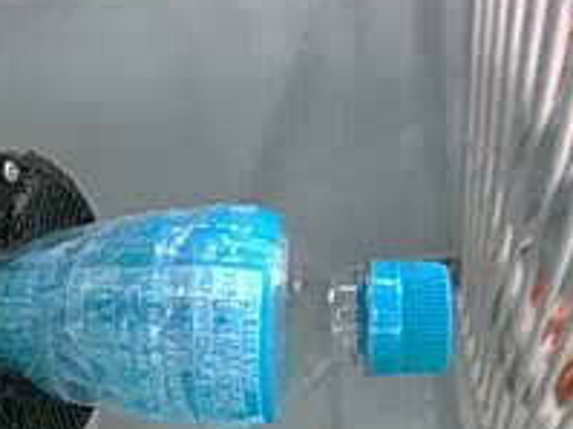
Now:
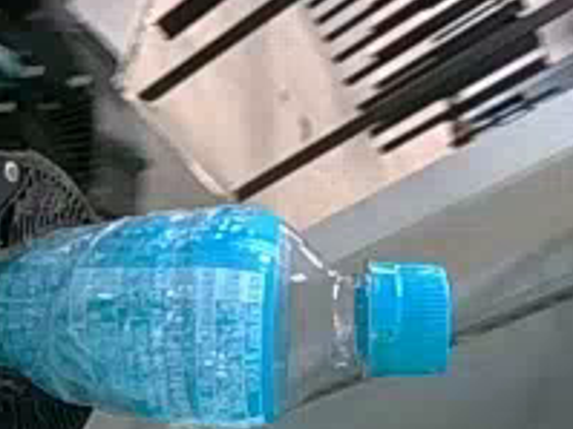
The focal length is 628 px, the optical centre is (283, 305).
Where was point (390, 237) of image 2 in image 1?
out of view
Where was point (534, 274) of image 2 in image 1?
out of view
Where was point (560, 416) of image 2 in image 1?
[321, 145]
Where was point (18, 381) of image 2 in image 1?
on the gripper
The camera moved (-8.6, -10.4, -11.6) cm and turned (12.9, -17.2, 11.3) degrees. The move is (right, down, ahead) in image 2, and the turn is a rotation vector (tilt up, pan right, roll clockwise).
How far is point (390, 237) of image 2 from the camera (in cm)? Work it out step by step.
Match in image 1: out of view, so can't triangulate
Depth by eye ≈ 32.1 cm
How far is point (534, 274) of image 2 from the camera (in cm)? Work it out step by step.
Match in image 1: out of view, so can't triangulate
Depth by eye ≈ 33.8 cm
